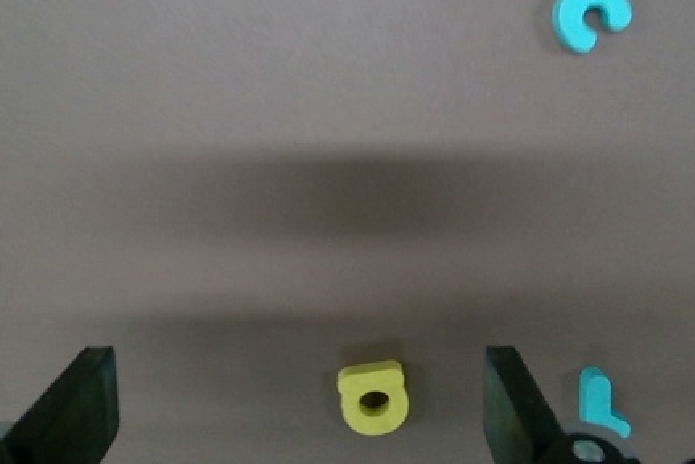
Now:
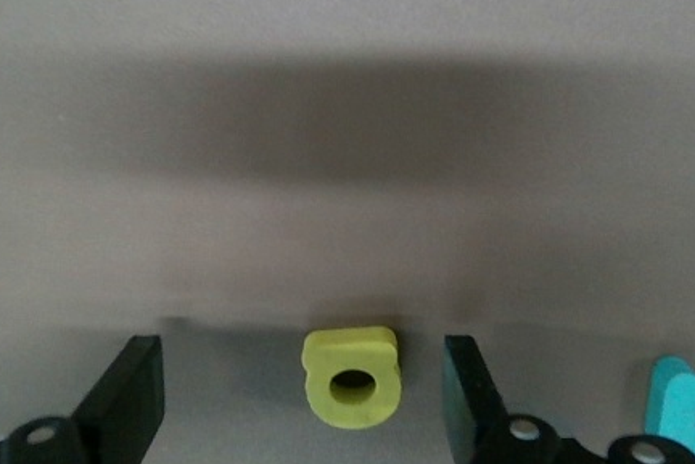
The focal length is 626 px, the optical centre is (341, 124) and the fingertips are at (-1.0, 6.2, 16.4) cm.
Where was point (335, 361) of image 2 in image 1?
[361, 386]
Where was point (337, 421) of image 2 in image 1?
[364, 430]
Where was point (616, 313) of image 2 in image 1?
[550, 337]
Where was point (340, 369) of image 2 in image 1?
[365, 391]
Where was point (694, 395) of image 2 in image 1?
[606, 391]
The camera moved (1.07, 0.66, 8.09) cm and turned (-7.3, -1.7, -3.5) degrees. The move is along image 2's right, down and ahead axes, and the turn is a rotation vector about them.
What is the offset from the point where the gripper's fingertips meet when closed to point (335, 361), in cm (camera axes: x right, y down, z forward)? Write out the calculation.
In image 1: (361, 386)
Lens distortion: small
With the camera's turn undone = (361, 386) rotated by (7.3, 1.7, 3.5) degrees = (365, 298)
Parallax in y = 298 − 361 = -63 px
Pixels from centre = 298 − 124 = 174 px
Depth = (focal length × move down − pixels from centre × move ahead) / parallax = (626 × 0.66 − 174 × 8.09) / (-63) = (413.16 − 1407.66) / (-63) = -994.5 / (-63) = 15.8 cm
Right of the camera = (x − centre x) × depth / focal length = (335 − 341) × 15.8 / 626 = -0.2 cm
Down from the camera = (y − centre y) × depth / focal length = (361 − 124) × 15.8 / 626 = 6.0 cm
From the fingertips = (right, down, depth) − fingertips = (-0.2, 6.0, 15.8) − (-1.0, 6.2, 16.4) = (0.8, -0.2, -0.6) cm
Between the fingers? yes
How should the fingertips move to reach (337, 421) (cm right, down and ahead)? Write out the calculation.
In image 1: (364, 430)
Lens distortion: small
With the camera's turn undone = (364, 430) rotated by (7.3, 1.7, 3.5) degrees = (366, 338)
Parallax in y = 338 − 421 = -83 px
Pixels from centre = 338 − 124 = 214 px
Depth = (focal length × move down − pixels from centre × move ahead) / parallax = (626 × 0.66 − 214 × 8.09) / (-83) = (413.16 − 1731.26) / (-83) = -1318.1 / (-83) = 15.9 cm
Right of the camera = (x − centre x) × depth / focal length = (337 − 341) × 15.9 / 626 = -0.1 cm
Down from the camera = (y − centre y) × depth / focal length = (421 − 124) × 15.9 / 626 = 7.5 cm
From the fingertips = (right, down, depth) − fingertips = (-0.1, 7.5, 15.9) − (-1.0, 6.2, 16.4) = (0.9, 1.3, -0.5) cm
Between the fingers? maybe
